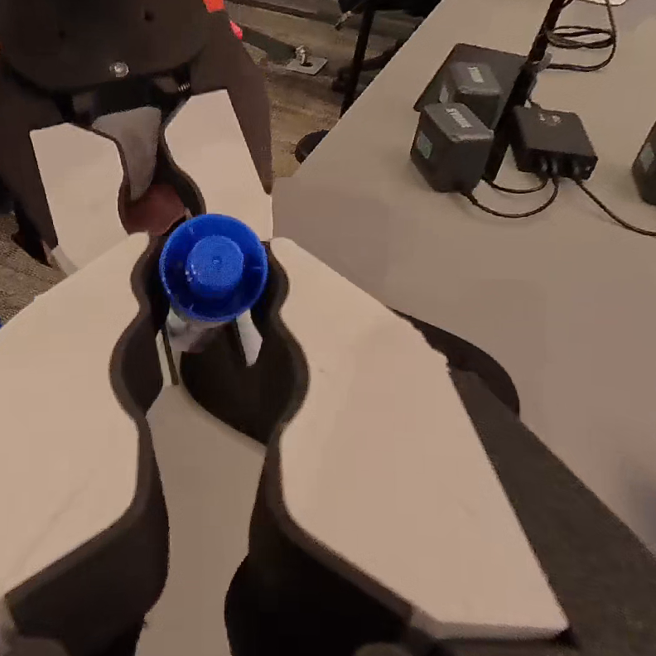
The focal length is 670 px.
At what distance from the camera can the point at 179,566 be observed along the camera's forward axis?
0.30 metres

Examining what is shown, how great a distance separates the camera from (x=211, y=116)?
221 millimetres

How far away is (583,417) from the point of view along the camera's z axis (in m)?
0.42

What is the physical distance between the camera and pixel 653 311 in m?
0.50

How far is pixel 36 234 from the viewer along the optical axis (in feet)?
0.68

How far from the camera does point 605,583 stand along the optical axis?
0.07 m

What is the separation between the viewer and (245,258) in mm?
113

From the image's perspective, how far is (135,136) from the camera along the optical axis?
233 millimetres
